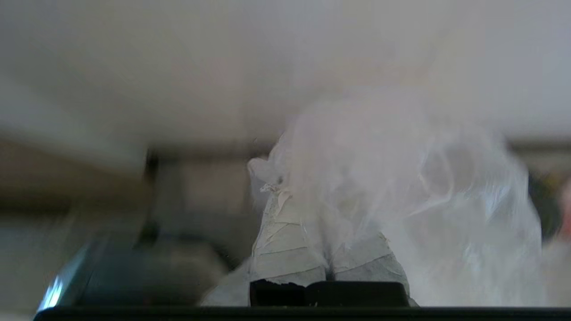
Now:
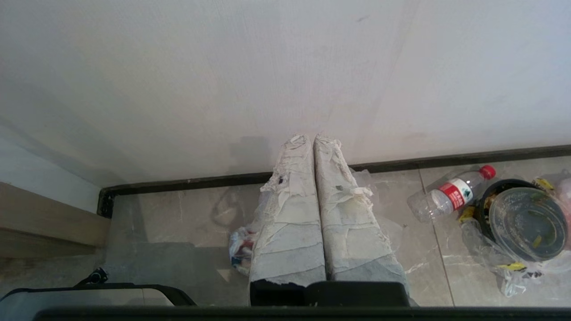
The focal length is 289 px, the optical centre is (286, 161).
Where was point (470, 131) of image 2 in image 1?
[503, 114]
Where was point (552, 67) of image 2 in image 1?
out of view
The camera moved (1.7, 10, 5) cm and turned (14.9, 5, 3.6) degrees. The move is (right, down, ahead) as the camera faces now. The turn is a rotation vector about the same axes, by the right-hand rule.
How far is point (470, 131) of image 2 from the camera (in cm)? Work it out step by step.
Match in image 1: (503, 114)
Lens distortion: small
Corrected for the turn = (503, 114) rotated by (-14.9, -5, -3.6) degrees = (463, 178)
Disparity in y = 178 - 131 = 47 px
Pixels from centre = 178 - 161 = 17 px
Depth = (focal length · move down - pixels from centre · move ahead) / disparity = (289 · 10 - 17 · 5) / 47 = (2890 - 85) / 47 = 2805 / 47 = 59.7 cm
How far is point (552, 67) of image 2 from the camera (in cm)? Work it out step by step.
Match in image 1: out of view, so can't triangulate
Depth by eye ≈ 43.2 cm
